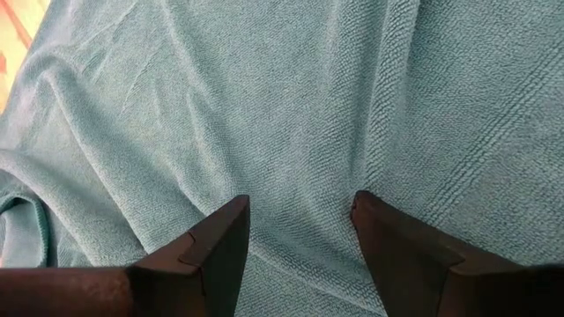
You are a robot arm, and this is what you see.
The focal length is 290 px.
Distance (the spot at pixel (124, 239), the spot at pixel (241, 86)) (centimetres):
11.7
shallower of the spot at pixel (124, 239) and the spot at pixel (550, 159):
spot at pixel (550, 159)
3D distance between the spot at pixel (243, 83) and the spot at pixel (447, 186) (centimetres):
10.1
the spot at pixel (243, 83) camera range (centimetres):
14.3
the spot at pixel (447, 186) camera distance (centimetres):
9.6
